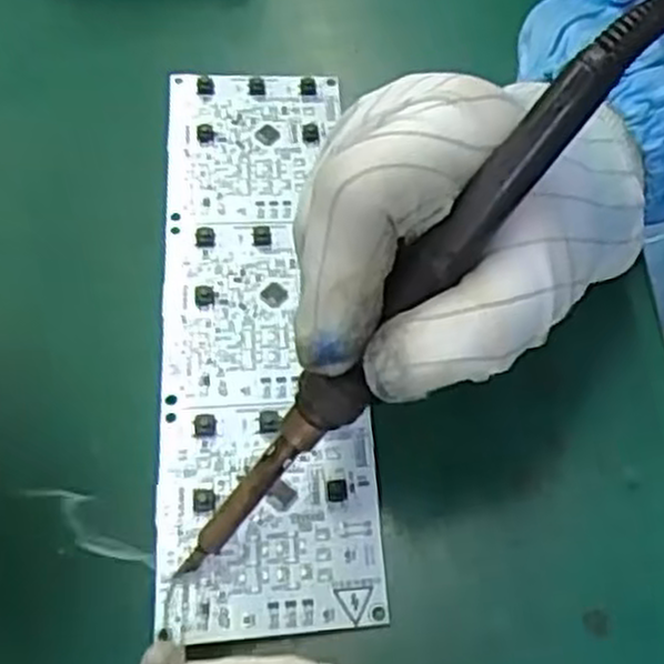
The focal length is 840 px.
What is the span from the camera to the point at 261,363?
0.289m

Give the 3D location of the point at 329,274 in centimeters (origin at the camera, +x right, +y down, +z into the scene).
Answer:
(-0.1, -1.4, 20.5)

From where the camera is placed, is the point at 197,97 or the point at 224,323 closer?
the point at 224,323

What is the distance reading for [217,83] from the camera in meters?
0.338

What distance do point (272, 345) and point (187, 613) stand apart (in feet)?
0.287

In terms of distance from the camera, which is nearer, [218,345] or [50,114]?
[218,345]

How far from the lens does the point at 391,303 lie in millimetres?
213

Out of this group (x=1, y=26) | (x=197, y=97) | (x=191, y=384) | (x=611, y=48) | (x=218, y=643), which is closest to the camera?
(x=611, y=48)

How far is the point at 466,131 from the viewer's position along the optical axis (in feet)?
0.674

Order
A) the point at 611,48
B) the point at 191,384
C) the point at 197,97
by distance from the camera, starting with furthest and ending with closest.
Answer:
the point at 197,97
the point at 191,384
the point at 611,48

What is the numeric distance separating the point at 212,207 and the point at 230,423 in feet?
0.277

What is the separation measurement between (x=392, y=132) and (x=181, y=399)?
122 millimetres

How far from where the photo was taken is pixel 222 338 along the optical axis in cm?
29.2

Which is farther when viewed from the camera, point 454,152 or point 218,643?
point 218,643

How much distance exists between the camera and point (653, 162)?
263mm

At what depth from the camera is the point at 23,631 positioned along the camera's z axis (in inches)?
11.15

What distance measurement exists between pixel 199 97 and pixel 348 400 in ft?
0.552

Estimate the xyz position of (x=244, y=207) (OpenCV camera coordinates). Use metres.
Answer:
(-0.032, -0.047, 0.315)

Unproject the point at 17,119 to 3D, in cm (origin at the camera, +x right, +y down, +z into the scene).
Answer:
(-13.2, -9.0, 36.4)

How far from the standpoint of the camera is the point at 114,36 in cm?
37.1

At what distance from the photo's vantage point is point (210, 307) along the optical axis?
296 mm

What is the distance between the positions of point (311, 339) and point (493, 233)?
0.054 meters

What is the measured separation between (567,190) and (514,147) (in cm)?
4.0
